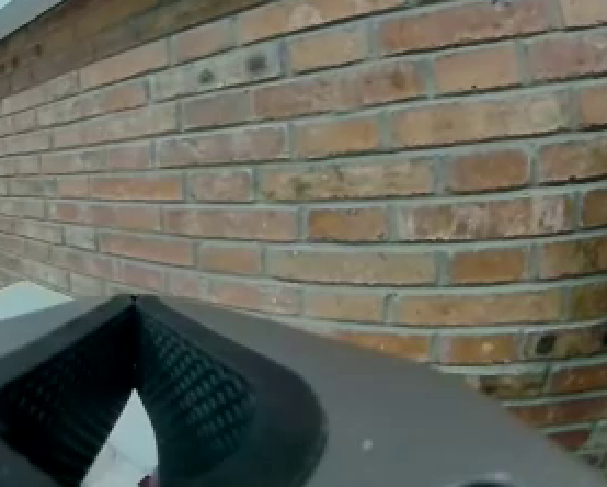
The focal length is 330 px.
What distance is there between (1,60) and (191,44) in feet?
2.093

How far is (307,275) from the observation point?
519mm

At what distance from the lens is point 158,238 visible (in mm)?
563

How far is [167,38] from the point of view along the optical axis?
0.439 meters

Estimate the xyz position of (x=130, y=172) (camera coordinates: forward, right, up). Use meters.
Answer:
(0.535, -0.304, 0.120)

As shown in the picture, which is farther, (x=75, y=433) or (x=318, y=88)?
(x=318, y=88)

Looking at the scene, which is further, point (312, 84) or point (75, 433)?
point (312, 84)

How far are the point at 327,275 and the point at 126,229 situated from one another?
1.213 feet

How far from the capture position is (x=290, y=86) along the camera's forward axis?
17.18 inches

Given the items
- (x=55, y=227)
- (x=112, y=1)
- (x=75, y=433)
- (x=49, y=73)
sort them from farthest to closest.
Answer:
(x=55, y=227)
(x=49, y=73)
(x=112, y=1)
(x=75, y=433)

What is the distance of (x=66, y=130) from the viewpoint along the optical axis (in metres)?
0.542

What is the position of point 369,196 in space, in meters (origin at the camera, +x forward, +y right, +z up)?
(0.466, 0.087, 0.059)

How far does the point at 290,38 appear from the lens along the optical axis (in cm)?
41.6

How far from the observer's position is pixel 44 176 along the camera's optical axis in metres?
0.597

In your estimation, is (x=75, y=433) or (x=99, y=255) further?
(x=99, y=255)

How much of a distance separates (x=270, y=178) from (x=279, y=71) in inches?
6.04

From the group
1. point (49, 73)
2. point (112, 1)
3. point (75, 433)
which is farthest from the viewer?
point (49, 73)

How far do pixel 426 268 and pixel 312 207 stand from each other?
0.560 ft

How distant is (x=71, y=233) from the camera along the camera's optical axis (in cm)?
62.1

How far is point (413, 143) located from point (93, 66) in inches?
22.39

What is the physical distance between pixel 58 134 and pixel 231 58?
0.445m

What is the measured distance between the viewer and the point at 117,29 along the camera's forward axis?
446mm

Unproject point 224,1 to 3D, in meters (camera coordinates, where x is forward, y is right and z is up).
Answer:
(0.405, -0.089, 0.354)
